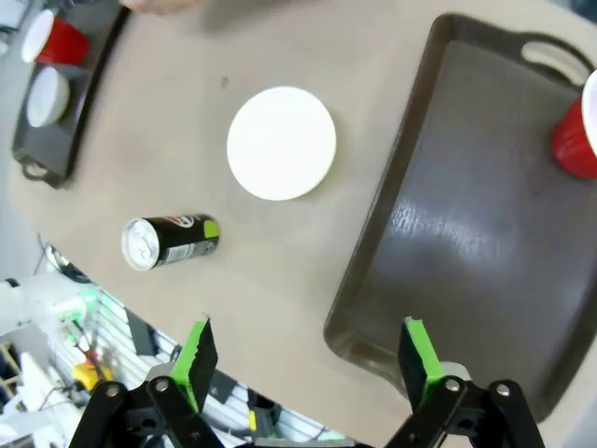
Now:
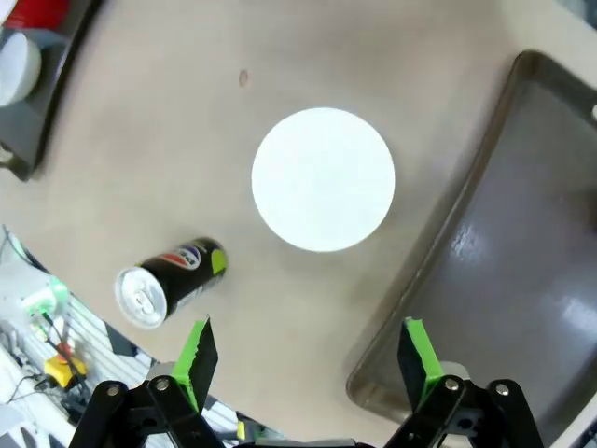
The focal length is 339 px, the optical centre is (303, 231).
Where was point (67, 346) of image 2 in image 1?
[95, 354]
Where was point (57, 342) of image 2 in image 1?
[86, 348]
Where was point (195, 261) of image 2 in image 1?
[188, 223]
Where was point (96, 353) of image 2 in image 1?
[121, 358]
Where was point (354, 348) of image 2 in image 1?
[332, 300]
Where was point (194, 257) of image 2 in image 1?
[188, 220]
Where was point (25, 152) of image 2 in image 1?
[57, 166]
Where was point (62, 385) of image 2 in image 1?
[89, 387]
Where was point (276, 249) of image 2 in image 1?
[257, 215]
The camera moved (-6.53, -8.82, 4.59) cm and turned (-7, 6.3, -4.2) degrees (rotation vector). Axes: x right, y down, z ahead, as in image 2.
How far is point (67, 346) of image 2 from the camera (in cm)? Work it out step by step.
Same point in image 1: (95, 354)
Lens distortion: too large to triangulate
Depth by eye ≈ 62.1 cm
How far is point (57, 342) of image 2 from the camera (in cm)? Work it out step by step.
Same point in image 1: (86, 348)
Lens distortion: too large to triangulate
Depth by eye ≈ 59.1 cm
